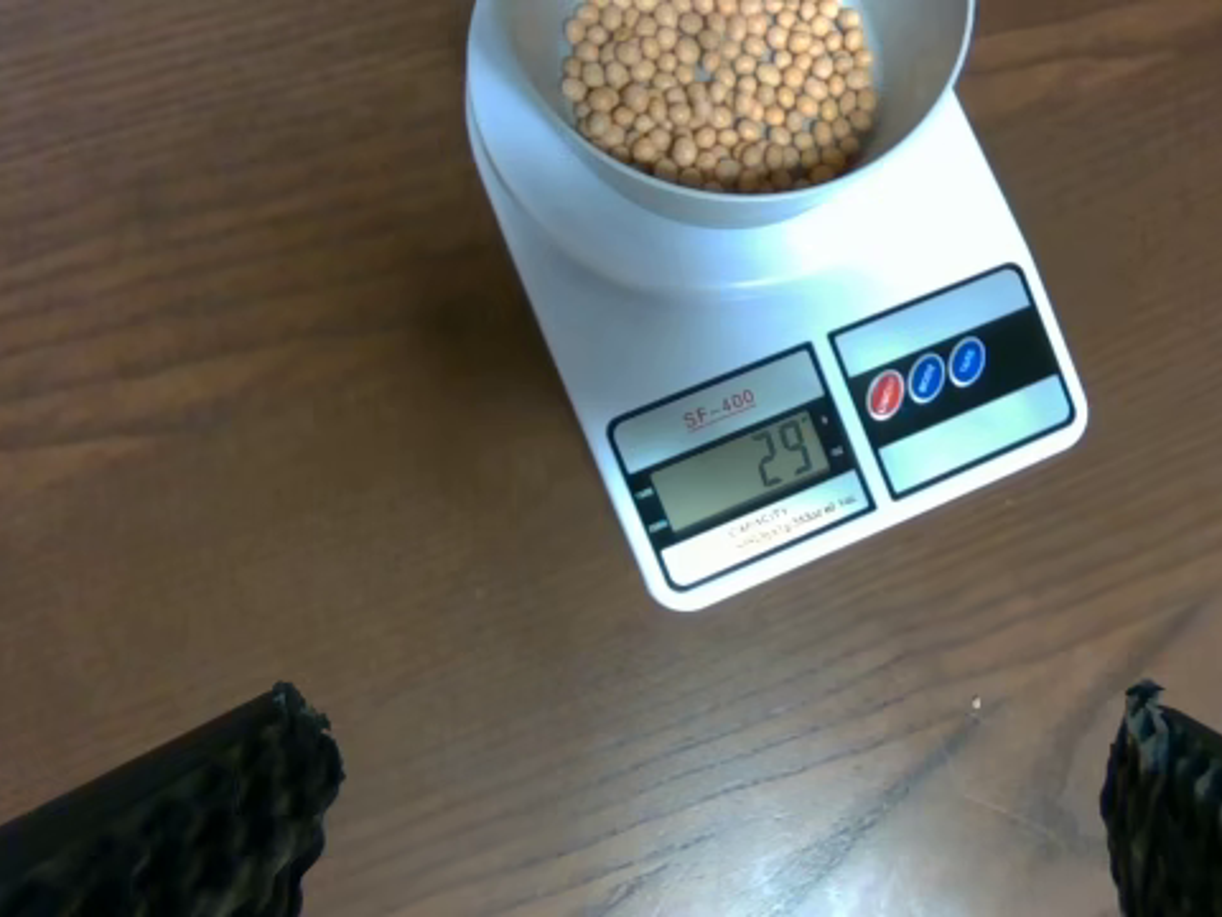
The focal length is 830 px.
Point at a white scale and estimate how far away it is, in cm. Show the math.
Position in the image: (803, 408)
Edges: (542, 325), (979, 148)
Size in pixels = √((979 - 542)² + (325 - 148)²) = 471 px
True size ≈ 15.0 cm
Distance = focal length × true size / size in pixels = 830 × 15.0 / 471 = 26.4 cm
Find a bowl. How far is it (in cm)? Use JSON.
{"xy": [927, 47], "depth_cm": 22.0}
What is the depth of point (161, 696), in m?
0.243
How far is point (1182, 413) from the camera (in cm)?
28.5
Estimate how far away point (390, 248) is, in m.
0.268
